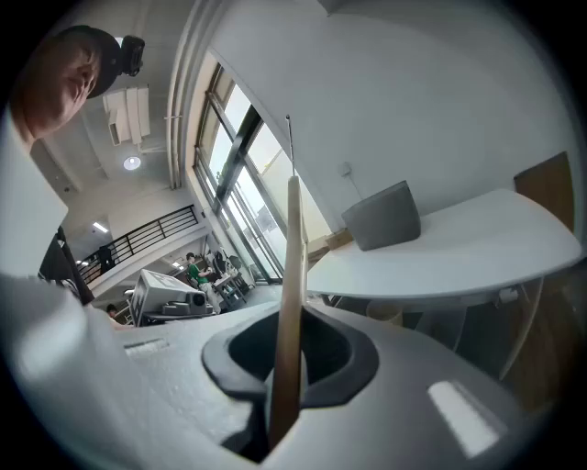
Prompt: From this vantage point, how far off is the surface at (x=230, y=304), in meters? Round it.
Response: 2.87m

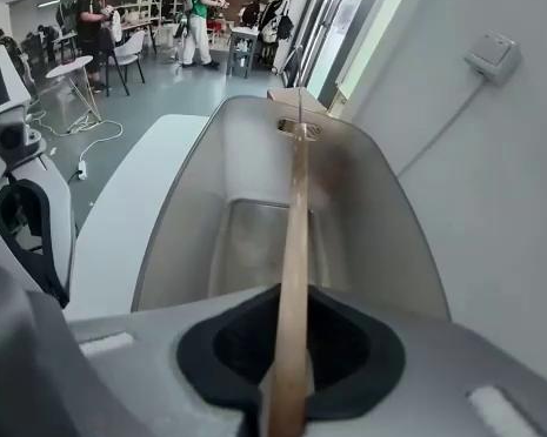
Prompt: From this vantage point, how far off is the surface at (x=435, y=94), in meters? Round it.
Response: 0.24m

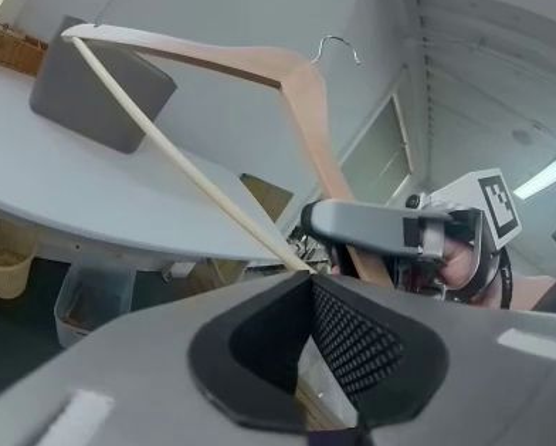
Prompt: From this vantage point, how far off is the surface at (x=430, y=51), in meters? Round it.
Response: 1.40m

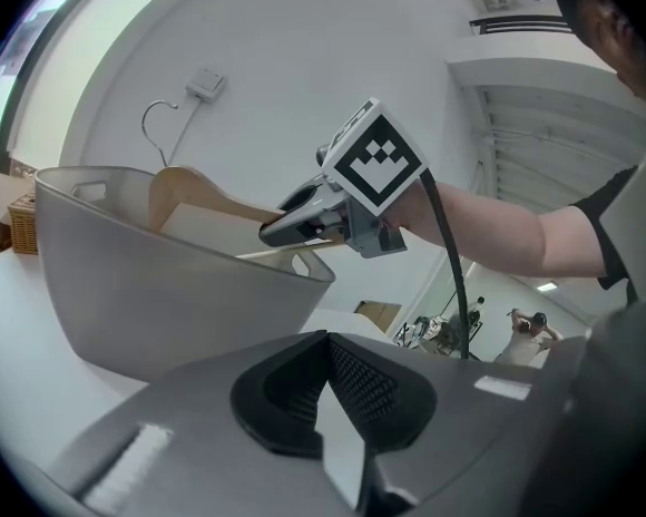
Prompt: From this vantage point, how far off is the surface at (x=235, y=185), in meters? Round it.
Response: 0.45m

